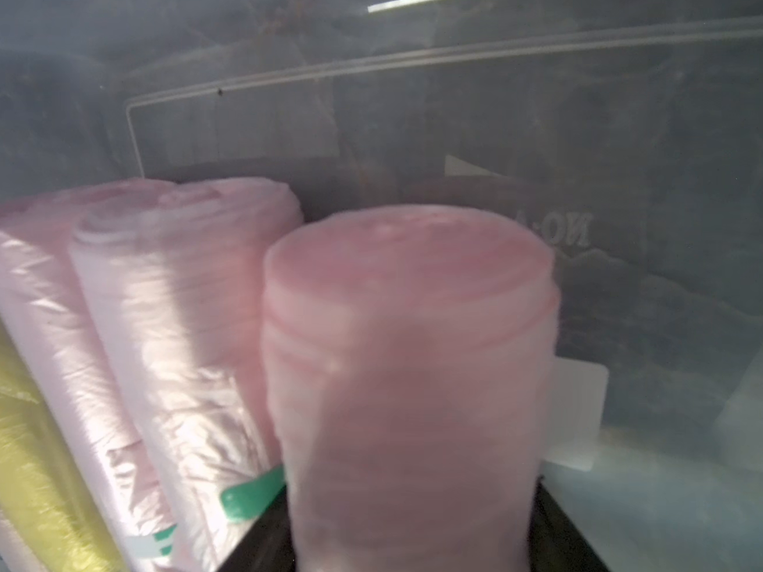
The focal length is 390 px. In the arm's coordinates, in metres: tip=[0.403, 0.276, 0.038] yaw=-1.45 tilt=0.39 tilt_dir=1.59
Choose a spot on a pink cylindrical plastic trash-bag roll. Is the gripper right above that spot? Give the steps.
Pink cylindrical plastic trash-bag roll: at (167, 251)
Spot straight below the gripper: (443, 427)
Offset right in the picture ≈ -0.039 m
Offset up in the picture ≈ 0.061 m
Picture right, in the arm's axes = (cos(yaw), sin(yaw)) = (cos(-1.45), sin(-1.45)) = (0.121, -0.993)
Picture up, in the arm's axes = (-sin(yaw), cos(yaw)) = (0.993, 0.121)
Move = offset right × picture right + offset up × picture up = -0.039 × (0.121, -0.993) + 0.061 × (0.993, 0.121) = (0.056, 0.046) m
New position = tip + move = (0.403, 0.276) + (0.056, 0.046) = (0.459, 0.322) m
Length of the move = √(0.056² + 0.046²) = 0.072 m
Lined up (within 0.02 m)? 0.072 ≥ 0.02, so no
